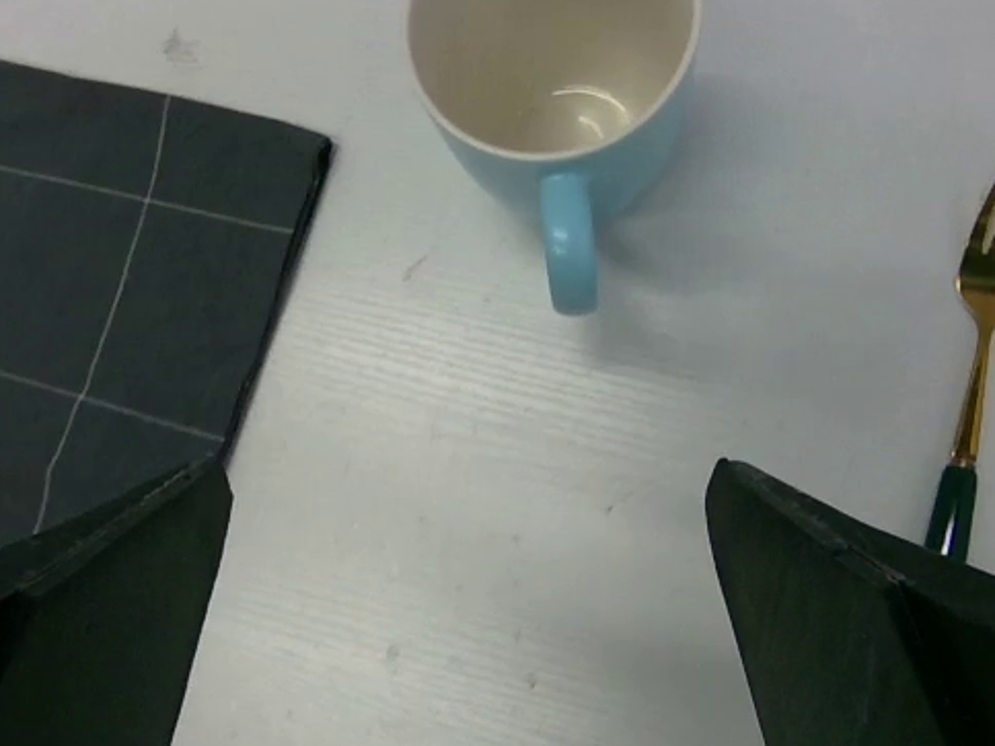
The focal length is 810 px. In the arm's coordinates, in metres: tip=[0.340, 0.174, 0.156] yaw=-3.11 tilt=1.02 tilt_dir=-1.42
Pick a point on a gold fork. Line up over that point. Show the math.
Gold fork: at (993, 305)
Going straight down, the gripper lands at: (549, 480)
Gap right in the image ≈ 0.153 m
Gap up in the image ≈ 0.057 m
Image right, in the arm's axes = (cos(yaw), sin(yaw)) = (cos(-3.11), sin(-3.11)) = (-1.000, -0.032)
Image up, in the arm's axes = (-sin(yaw), cos(yaw)) = (0.032, -1.000)
Move = gap right × image right + gap up × image up = 0.153 × (-1.000, -0.032) + 0.057 × (0.032, -1.000) = (-0.151, -0.062) m
New position = tip + move = (0.340, 0.174) + (-0.151, -0.062) = (0.189, 0.112) m
Distance to move = √((-0.151)² + (-0.062)²) = 0.163 m
Lined up before moving (within 0.02 m)? 0.163 ≥ 0.02, so no
